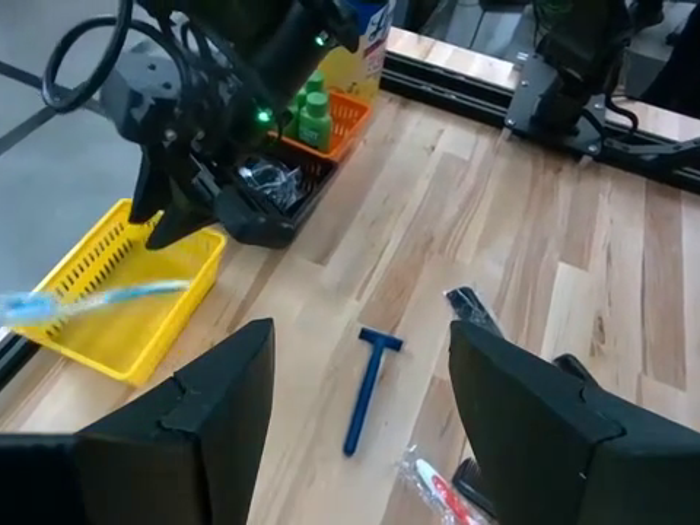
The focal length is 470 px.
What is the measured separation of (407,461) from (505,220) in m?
0.308

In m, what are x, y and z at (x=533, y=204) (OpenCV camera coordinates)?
(0.220, -0.070, 0.586)

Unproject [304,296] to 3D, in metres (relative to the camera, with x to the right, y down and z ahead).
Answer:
(-0.046, 0.034, 0.462)

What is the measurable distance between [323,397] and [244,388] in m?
0.339

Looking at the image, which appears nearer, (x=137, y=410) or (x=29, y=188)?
(x=137, y=410)

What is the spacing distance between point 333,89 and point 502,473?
0.572 meters

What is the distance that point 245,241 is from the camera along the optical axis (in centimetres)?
29.0

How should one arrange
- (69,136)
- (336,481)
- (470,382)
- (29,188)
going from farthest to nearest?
(69,136)
(29,188)
(336,481)
(470,382)

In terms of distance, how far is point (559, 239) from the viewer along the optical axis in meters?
0.555

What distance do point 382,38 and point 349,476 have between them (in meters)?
0.489

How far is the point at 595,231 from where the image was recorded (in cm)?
57.3

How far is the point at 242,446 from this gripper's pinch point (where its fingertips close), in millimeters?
40

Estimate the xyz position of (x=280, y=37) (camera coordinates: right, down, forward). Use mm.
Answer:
(-43, -138, 288)

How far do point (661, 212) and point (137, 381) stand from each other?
24.66 inches

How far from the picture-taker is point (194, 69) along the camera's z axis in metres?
0.289

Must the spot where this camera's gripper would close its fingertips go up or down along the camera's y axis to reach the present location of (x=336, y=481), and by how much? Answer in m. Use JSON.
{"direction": "down", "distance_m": 0.150}

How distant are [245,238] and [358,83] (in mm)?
385

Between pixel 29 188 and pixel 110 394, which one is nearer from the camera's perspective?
pixel 110 394

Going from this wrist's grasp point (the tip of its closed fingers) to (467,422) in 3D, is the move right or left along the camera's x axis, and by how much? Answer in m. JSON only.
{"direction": "right", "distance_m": 0.020}

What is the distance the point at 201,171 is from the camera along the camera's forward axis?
31.7 centimetres

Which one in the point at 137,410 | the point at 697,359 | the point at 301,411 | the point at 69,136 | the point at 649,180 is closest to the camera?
the point at 137,410

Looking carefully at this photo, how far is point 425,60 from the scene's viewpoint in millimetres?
758

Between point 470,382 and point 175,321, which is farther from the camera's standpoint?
point 175,321

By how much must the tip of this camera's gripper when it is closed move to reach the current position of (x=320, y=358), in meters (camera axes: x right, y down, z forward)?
(-0.031, 0.066, 0.315)

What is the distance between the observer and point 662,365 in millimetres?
468

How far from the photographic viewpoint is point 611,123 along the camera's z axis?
0.678 m

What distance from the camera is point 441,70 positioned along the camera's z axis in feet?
2.371
